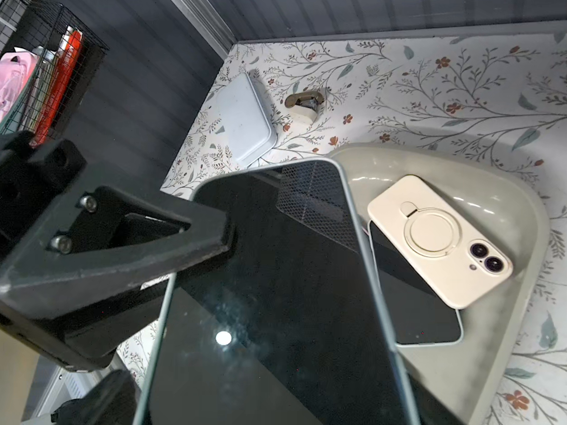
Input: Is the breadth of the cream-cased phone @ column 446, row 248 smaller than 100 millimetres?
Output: Yep
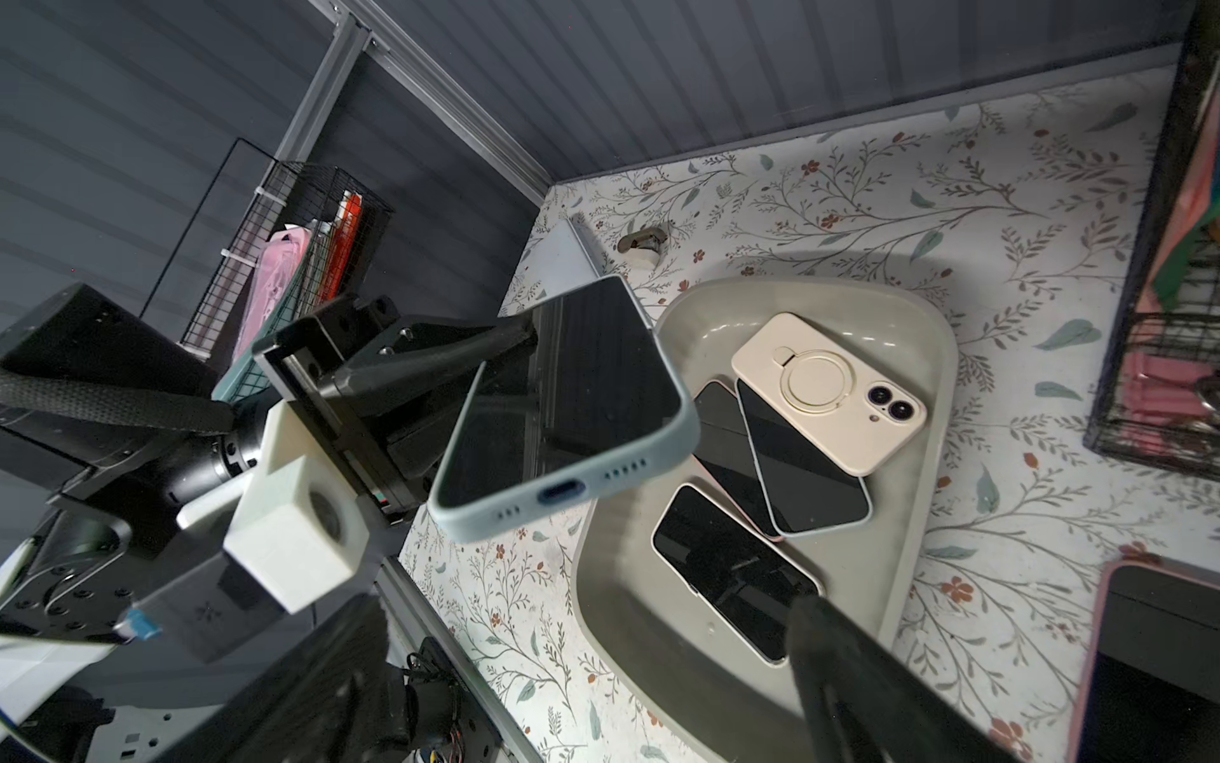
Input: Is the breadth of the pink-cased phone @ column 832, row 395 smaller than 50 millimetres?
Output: Nope
